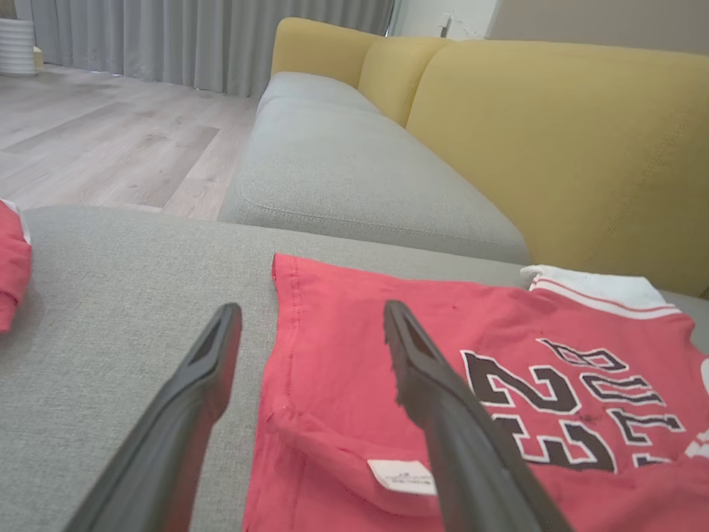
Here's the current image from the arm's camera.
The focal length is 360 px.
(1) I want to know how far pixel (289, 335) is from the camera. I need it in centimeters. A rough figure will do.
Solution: 25 cm
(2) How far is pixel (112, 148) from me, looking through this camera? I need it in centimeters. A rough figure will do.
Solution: 153 cm
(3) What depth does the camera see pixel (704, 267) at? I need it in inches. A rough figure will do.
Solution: 27 in
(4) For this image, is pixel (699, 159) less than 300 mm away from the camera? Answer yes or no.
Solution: No
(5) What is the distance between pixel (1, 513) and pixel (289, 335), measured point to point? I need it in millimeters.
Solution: 170 mm
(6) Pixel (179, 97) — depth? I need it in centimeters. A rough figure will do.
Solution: 277 cm
